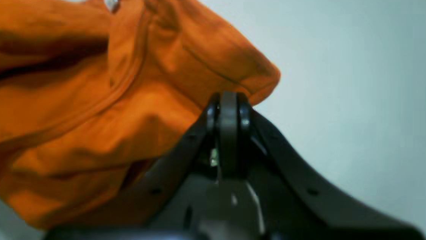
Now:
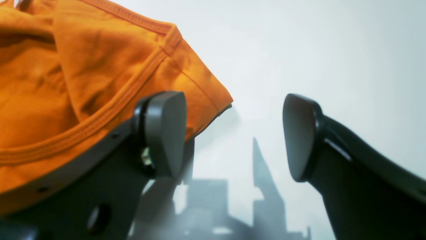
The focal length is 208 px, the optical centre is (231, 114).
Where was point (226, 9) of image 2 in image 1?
[285, 36]
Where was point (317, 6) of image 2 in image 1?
[375, 44]
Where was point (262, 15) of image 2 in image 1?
[319, 46]
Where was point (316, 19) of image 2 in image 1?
[372, 57]
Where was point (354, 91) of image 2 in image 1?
[402, 135]
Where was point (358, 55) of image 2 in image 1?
[411, 99]
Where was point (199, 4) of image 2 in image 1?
[260, 29]
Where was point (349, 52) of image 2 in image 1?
[402, 94]
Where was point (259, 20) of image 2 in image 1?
[314, 50]
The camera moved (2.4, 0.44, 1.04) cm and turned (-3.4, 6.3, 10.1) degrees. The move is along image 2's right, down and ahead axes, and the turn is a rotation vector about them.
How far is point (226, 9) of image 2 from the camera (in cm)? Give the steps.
In image 1: (285, 36)
Lens distortion: small
With the camera's turn undone = (285, 36) rotated by (3.4, -6.3, -10.1) degrees = (247, 17)
Shift in x = 247 - 226 = 21 px
Pixels from centre = 247 - 231 = 16 px
Depth = (focal length * move right - pixels from centre * move ahead) / shift = (208 * 2.4 - 16 * 1.04) / 21 = (499.2 - 16.64) / 21 = 482.56 / 21 = 23.0 cm
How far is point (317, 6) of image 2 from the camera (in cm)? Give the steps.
In image 1: (375, 44)
Lens distortion: small
With the camera's turn undone = (375, 44) rotated by (3.4, -6.3, -10.1) degrees = (332, 13)
Shift in x = 332 - 317 = 15 px
Pixels from centre = 332 - 231 = 101 px
Depth = (focal length * move right - pixels from centre * move ahead) / shift = (208 * 2.4 - 101 * 1.04) / 15 = (499.2 - 105.04) / 15 = 394.16 / 15 = 26.3 cm
